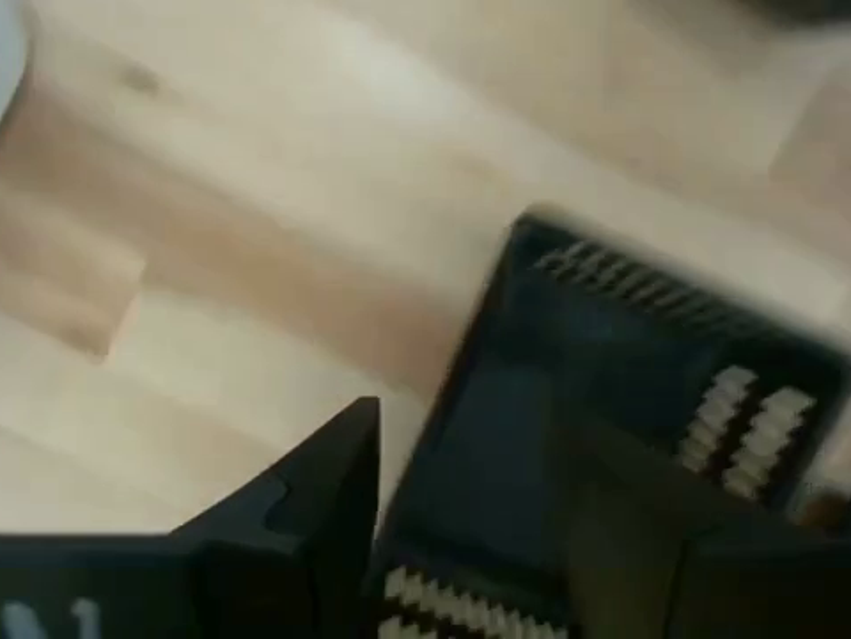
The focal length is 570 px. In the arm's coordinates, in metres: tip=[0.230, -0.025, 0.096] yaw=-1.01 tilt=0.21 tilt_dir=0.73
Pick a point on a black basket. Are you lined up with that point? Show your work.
Black basket: pixel (598, 331)
Where the gripper would land: (436, 325)
Error right in the image ~ 0.061 m
Error up in the image ~ -0.001 m
Image right, in the arm's axes = (cos(yaw), sin(yaw)) = (cos(-1.01), sin(-1.01)) = (0.532, -0.847)
Image up, in the arm's axes = (-sin(yaw), cos(yaw)) = (0.847, 0.532)
Move = error right * image right + error up * image up = 0.061 * (0.532, -0.847) + (-0.001) * (0.847, 0.532) = (0.032, -0.052) m
New position = tip + move = (0.230, -0.025) + (0.032, -0.052) = (0.262, -0.077) m
Length of the move = sqrt(0.032**2 + (-0.052)**2) = 0.061 m
Lined up (within 0.02 m)? 0.061 >= 0.02, so no
